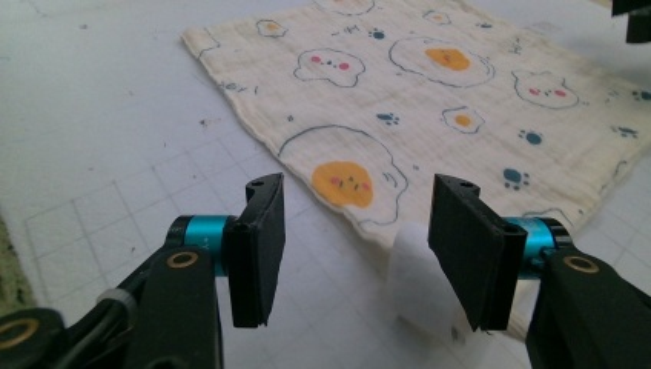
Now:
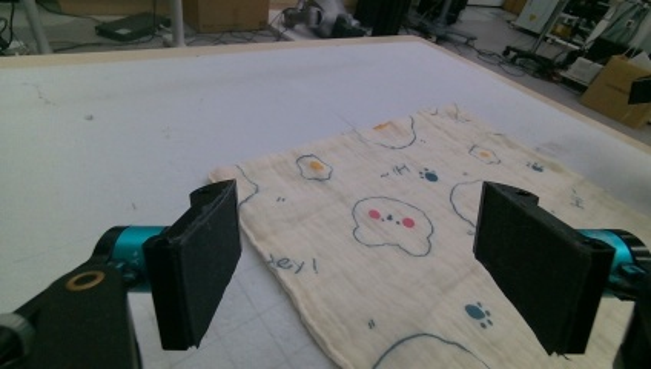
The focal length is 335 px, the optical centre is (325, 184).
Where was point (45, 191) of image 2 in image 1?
[56, 86]
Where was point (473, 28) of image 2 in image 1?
out of view
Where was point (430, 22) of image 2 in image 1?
out of view
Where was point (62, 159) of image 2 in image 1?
[65, 61]
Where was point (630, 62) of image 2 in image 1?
out of view
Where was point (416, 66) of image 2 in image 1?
out of view
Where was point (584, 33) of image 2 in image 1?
out of view
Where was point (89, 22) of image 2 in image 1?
out of view
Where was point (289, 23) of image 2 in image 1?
out of view
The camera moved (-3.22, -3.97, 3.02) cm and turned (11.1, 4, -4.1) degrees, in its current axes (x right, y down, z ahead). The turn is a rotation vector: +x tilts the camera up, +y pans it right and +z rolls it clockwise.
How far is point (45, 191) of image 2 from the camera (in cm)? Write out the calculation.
Same point in image 1: (56, 86)
Lens distortion: small
Without the rotation = (56, 86) rotated by (-11.1, -4, 4.1) degrees = (34, 130)
Disparity in y = 130 - 191 = -61 px
Pixels from centre = 130 - 184 = -54 px
Depth = (focal length * move down - pixels from centre * move ahead) / disparity = (335 * (-3.97) - (-54) * 3.02) / (-61) = (-1329.95 - (-163.08)) / (-61) = -1166.87 / (-61) = 19.1 cm
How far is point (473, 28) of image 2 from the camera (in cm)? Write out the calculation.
Same point in image 1: out of view, so can't triangulate
Estimated depth ≈ 363.8 cm
